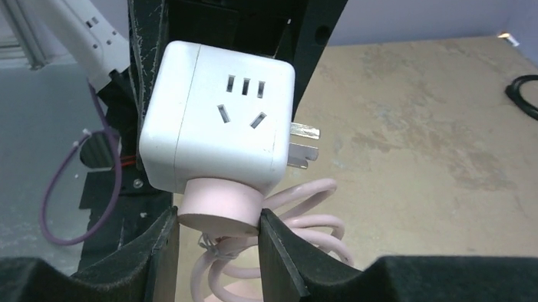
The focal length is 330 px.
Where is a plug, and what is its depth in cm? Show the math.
Position in the image: (214, 141)
Edges: (209, 233), (248, 54)
Apparent span = sqrt((248 - 209)^2 + (233 - 54)^2) = 183 px
True span ≈ 7.7 cm
Distance from the camera = focal length * true span / apparent span = 330 * 7.7 / 183 = 13.9 cm
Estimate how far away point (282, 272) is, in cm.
8.2
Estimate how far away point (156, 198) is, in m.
0.470
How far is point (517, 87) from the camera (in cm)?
59.2
